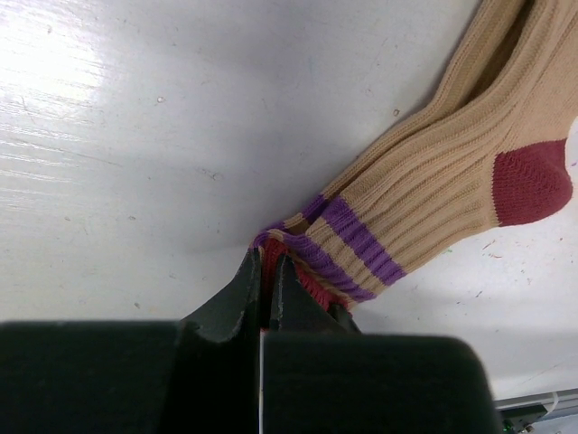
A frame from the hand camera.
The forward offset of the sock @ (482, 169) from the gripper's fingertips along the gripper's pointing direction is 0.041 m.
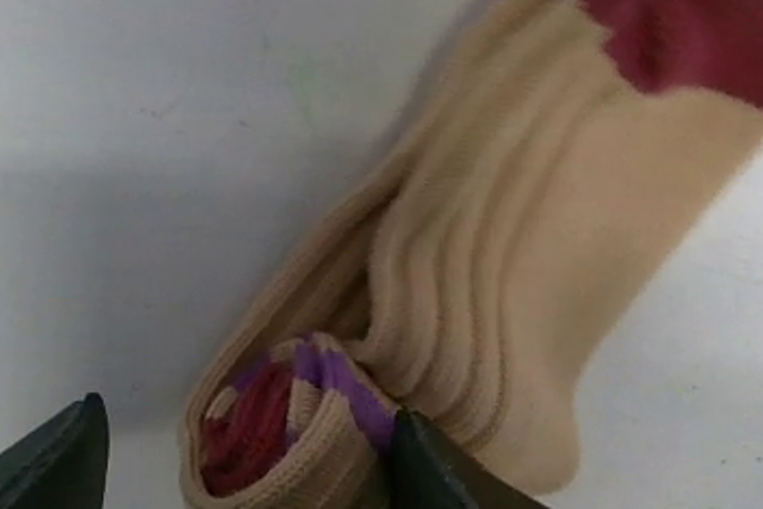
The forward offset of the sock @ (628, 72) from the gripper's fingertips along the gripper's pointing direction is 0.056 m.
